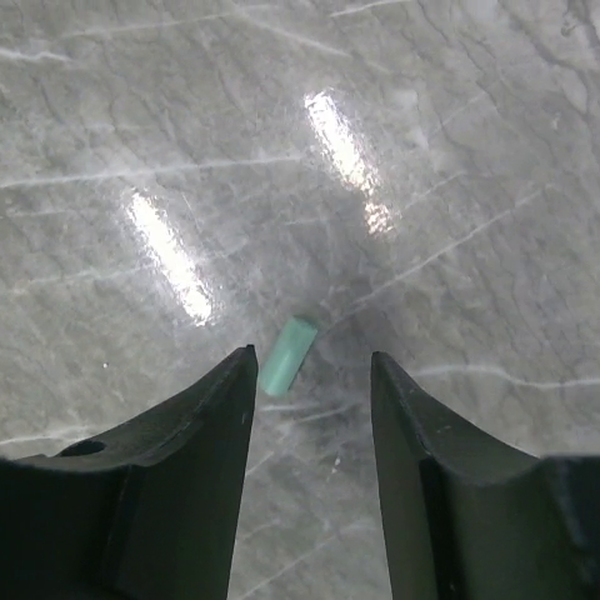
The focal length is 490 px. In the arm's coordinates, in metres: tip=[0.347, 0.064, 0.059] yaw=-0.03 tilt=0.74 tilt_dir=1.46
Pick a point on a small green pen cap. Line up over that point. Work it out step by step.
Small green pen cap: pixel (288, 355)
Where the gripper would land: (311, 331)
Error right in the image ~ -0.009 m
Error up in the image ~ -0.009 m
Image right, in the arm's axes = (cos(yaw), sin(yaw)) = (cos(-0.03), sin(-0.03)) = (1.000, -0.030)
Image up, in the arm's axes = (-sin(yaw), cos(yaw)) = (0.030, 1.000)
Move = error right * image right + error up * image up = -0.009 * (1.000, -0.030) + (-0.009) * (0.030, 1.000) = (-0.009, -0.009) m
New position = tip + move = (0.347, 0.064) + (-0.009, -0.009) = (0.338, 0.055) m
Distance to move = sqrt((-0.009)**2 + (-0.009)**2) = 0.013 m
Lined up before moving (within 0.02 m)? 0.013 < 0.02, so yes
